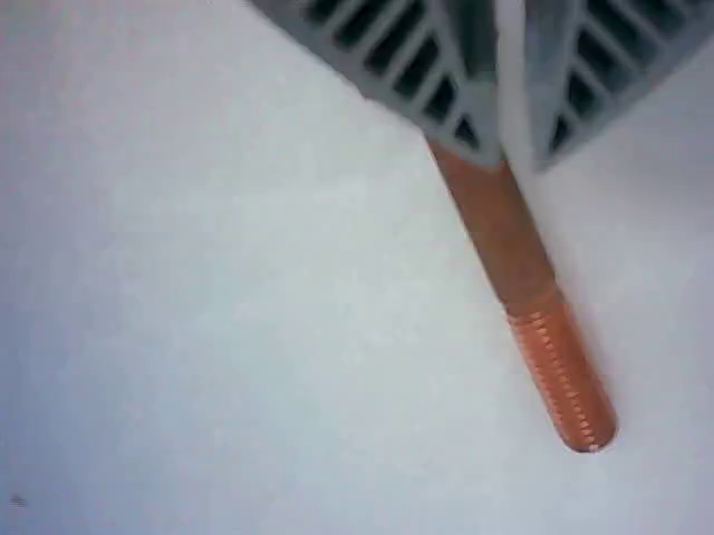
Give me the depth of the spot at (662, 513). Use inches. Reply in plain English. The z-distance from the camera to the spot at (662, 513) is 6.1 inches.
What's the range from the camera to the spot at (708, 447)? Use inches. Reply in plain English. The z-distance from the camera to the spot at (708, 447) is 6.3 inches.
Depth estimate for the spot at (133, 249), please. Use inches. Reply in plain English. The depth of the spot at (133, 249) is 6.8 inches.
